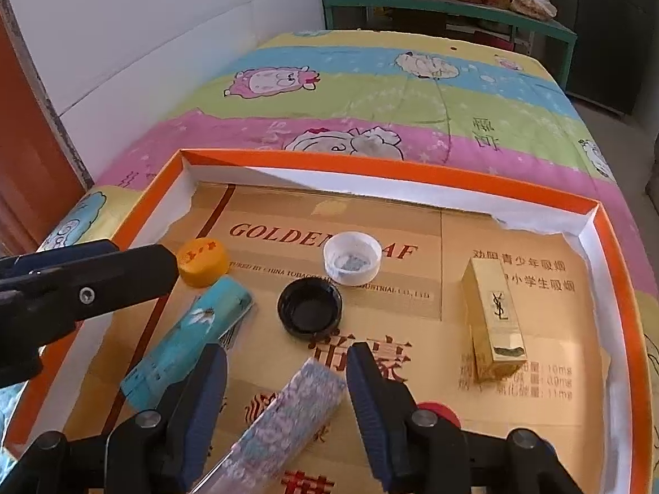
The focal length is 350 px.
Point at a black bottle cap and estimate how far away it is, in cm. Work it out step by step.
Position in the image: (309, 305)
Edge pixels: (309, 276), (309, 340)
Apparent span = 340 - 276 = 64 px
True span ≈ 3.1 cm
Depth = focal length * true span / apparent span = 350 * 3.1 / 64 = 17.0 cm
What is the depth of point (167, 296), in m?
0.188
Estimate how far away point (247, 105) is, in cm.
34.2
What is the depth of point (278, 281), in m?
0.187
